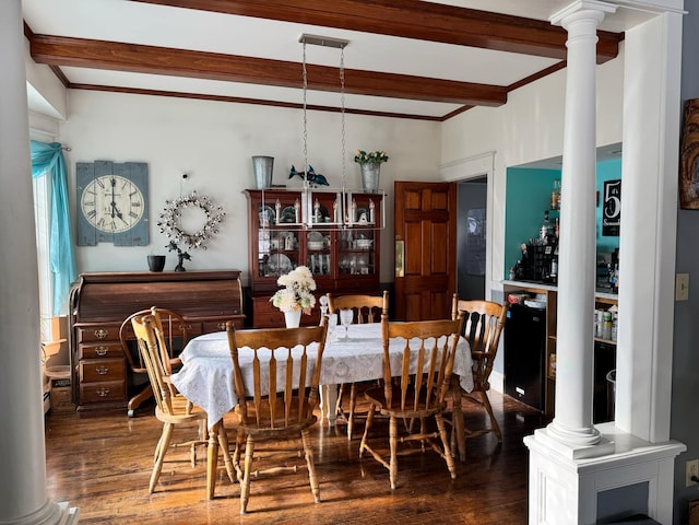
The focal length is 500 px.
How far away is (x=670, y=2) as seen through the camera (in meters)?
2.08

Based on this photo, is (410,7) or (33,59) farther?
(33,59)

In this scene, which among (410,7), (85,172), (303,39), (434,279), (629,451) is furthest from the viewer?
(434,279)

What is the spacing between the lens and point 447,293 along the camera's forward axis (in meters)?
5.35

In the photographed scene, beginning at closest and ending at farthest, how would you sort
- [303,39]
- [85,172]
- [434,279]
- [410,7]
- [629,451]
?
[629,451]
[410,7]
[303,39]
[85,172]
[434,279]

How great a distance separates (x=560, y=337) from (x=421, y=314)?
10.6 feet

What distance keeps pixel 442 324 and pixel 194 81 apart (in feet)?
10.2

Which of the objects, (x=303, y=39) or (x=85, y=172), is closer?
(x=303, y=39)

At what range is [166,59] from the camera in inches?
141

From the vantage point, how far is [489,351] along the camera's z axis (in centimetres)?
341

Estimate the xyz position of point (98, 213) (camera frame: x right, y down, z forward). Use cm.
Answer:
(-228, -44, 453)

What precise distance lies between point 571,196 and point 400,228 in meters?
3.16

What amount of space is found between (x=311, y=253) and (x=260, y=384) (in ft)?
7.84

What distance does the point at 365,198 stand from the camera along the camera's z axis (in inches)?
197

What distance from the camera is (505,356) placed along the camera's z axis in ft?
14.7

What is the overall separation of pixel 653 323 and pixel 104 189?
172 inches

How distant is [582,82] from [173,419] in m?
2.59

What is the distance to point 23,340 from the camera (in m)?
1.45

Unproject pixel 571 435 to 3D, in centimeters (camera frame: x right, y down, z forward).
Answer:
(90, 70, 203)

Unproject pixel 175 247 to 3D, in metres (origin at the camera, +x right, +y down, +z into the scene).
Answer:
(-1.63, -0.14, 4.67)

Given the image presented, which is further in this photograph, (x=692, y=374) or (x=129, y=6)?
(x=129, y=6)

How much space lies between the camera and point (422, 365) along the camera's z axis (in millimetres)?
2795

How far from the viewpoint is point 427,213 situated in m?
5.22
